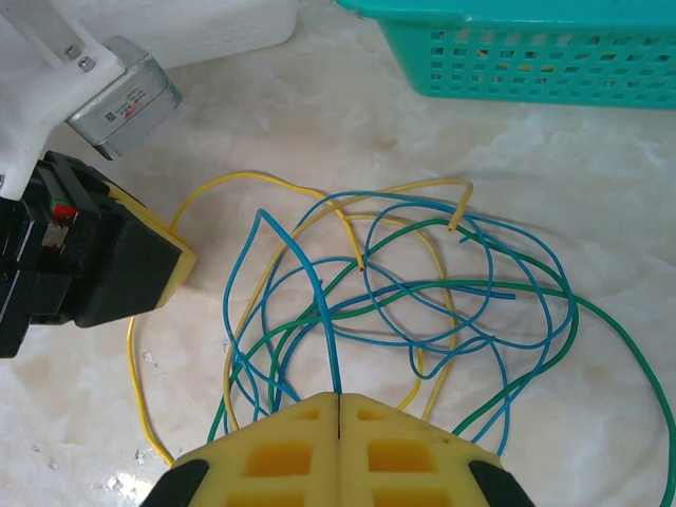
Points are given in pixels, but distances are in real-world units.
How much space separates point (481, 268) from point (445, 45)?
0.371ft

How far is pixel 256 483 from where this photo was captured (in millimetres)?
59

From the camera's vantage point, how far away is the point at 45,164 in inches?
7.26

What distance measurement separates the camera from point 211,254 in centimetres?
25.6

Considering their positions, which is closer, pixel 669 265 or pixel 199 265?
pixel 669 265

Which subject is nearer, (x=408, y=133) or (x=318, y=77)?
(x=408, y=133)

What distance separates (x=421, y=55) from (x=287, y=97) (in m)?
0.11

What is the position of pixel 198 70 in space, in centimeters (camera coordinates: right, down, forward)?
(-10.1, -13.6, 29.8)

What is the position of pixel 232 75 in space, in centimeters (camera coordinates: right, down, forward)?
(-7.4, -12.8, 29.1)

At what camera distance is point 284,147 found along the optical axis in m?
0.27

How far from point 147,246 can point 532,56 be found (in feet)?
0.65

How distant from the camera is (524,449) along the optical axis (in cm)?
19.9

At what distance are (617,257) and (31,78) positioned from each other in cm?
27.2

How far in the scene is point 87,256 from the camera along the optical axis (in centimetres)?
18.0

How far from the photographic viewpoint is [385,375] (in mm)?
219

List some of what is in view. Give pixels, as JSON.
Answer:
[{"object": "blue cable", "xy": [322, 307]}]

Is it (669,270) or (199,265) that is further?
(199,265)

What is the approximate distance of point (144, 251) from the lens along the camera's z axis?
19.4 cm
